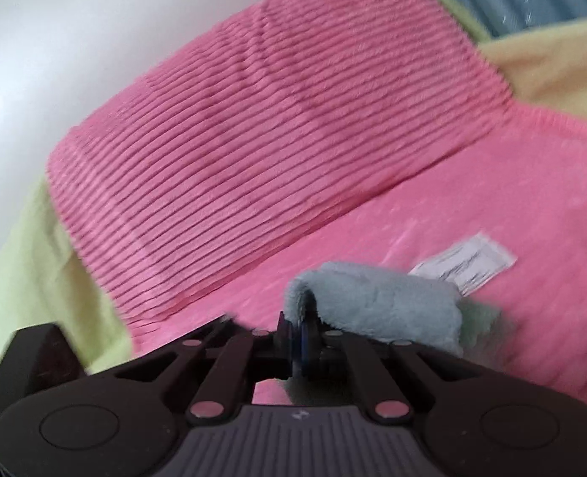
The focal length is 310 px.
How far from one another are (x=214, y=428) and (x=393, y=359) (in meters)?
0.05

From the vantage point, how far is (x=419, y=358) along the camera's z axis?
7.6cm

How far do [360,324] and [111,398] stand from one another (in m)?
0.08

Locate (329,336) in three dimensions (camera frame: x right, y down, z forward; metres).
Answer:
(0.011, 0.030, 0.098)

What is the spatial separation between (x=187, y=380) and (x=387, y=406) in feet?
0.15

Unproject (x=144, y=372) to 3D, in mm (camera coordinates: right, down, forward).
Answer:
(-39, 34, 73)

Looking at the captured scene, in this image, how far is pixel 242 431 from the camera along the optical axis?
51 millimetres

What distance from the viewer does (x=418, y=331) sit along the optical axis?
110 millimetres

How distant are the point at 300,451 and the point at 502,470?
0.113ft

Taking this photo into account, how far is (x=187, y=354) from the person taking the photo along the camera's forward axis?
79mm

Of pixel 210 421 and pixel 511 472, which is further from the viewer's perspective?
pixel 210 421

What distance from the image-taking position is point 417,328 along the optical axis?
0.361 feet

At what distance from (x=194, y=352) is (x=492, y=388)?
0.243 ft

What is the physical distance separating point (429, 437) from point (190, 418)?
0.145ft

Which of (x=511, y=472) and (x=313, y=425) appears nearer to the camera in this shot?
(x=511, y=472)

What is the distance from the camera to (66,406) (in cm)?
4.9

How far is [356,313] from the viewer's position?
0.11 m

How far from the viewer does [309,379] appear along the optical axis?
0.307 ft

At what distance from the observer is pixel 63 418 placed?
46 mm

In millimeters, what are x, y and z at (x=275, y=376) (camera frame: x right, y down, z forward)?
(-6, 43, 95)
